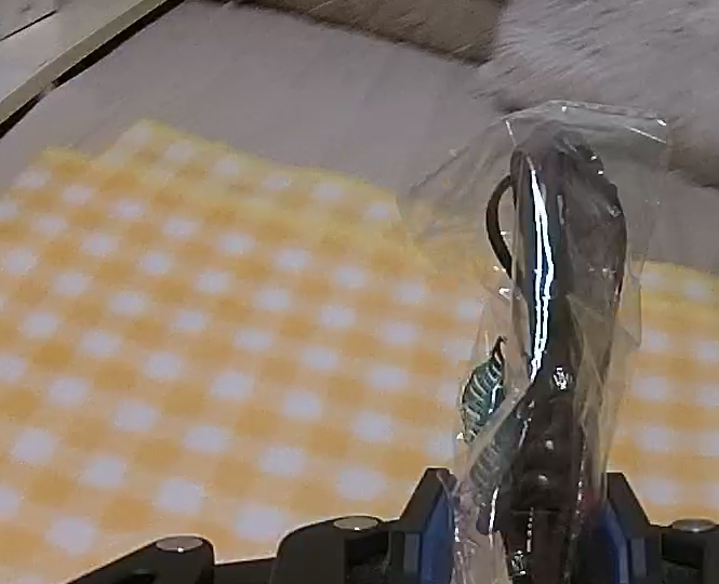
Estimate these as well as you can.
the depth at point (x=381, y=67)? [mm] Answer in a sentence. Looking through the camera, point (x=381, y=67) is about 782mm away.
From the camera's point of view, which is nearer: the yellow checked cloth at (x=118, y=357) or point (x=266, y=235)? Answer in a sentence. For the yellow checked cloth at (x=118, y=357) versus point (x=266, y=235), closer to the camera is the yellow checked cloth at (x=118, y=357).
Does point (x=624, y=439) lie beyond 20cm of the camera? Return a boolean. true
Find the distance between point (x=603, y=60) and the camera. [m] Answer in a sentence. From the viewpoint of this photo, point (x=603, y=60) is 0.678m away.
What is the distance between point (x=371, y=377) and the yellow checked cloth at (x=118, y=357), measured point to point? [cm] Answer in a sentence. The direct distance between point (x=371, y=377) and the yellow checked cloth at (x=118, y=357) works out to 14.0cm.
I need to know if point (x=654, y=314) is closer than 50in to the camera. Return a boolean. true
